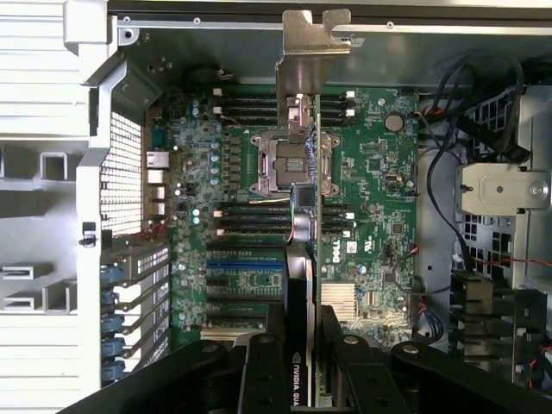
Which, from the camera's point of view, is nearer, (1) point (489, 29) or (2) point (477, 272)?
(1) point (489, 29)

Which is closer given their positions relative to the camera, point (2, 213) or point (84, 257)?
point (84, 257)

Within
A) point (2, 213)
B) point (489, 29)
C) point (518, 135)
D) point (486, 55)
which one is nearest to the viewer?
point (489, 29)

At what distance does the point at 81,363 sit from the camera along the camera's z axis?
0.25 m

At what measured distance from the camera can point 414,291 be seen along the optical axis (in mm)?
405

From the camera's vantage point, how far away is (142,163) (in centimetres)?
35.7

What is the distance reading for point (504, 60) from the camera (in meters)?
0.29

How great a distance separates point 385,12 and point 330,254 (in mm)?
248

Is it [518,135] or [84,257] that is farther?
[518,135]

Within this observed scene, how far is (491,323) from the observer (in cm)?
32.5

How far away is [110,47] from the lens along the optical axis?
24.3cm

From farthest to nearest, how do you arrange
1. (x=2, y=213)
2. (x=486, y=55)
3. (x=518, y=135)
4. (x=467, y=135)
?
(x=467, y=135)
(x=2, y=213)
(x=518, y=135)
(x=486, y=55)

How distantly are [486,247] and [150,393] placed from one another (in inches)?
14.68

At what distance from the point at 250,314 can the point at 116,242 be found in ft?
0.57

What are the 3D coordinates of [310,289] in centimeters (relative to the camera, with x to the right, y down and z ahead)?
(1.4, 3.2, 14.1)

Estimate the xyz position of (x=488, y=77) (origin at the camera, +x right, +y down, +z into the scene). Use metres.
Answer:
(0.215, -0.135, 0.341)

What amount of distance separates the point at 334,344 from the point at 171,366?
52 mm

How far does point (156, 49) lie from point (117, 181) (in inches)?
4.62

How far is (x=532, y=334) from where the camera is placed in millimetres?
317

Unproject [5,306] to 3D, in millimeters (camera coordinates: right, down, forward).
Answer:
(-314, 111, 391)

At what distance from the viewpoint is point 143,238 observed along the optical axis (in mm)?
346

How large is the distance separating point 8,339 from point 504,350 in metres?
0.56

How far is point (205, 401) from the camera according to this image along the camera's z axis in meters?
0.10
